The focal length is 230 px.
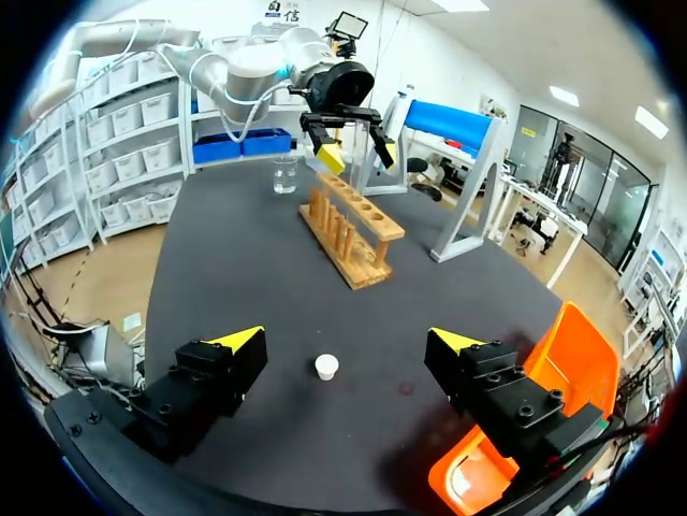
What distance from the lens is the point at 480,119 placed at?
0.968ft

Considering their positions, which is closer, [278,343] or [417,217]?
[278,343]

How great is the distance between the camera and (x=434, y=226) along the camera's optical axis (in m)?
0.494

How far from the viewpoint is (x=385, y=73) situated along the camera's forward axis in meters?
2.184

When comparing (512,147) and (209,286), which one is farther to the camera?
(512,147)

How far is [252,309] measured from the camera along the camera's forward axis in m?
0.265

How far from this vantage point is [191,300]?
25.4 cm

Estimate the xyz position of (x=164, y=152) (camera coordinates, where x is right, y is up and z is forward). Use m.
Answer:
(-1.492, 0.802, 1.256)

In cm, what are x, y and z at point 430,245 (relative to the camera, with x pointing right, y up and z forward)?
(16.3, 1.0, 42.7)

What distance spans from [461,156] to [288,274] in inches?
79.28

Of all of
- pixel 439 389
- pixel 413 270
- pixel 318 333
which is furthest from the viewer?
pixel 413 270

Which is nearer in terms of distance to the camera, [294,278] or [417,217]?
[294,278]

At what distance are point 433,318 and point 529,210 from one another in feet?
11.598

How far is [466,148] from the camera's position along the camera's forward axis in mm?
1858

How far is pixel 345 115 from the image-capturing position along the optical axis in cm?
29.6

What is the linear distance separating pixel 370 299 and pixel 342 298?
0.038 m

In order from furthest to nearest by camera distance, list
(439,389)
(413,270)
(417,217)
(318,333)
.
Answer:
(417,217)
(413,270)
(318,333)
(439,389)

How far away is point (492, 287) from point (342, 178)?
51.3 cm

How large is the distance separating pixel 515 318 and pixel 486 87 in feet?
15.737

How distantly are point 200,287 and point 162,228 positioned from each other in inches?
78.89

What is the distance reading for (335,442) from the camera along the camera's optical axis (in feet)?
0.496

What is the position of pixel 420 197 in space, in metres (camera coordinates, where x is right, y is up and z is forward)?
(0.211, 0.157, 0.630)

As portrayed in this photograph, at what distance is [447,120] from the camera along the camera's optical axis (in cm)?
35.2
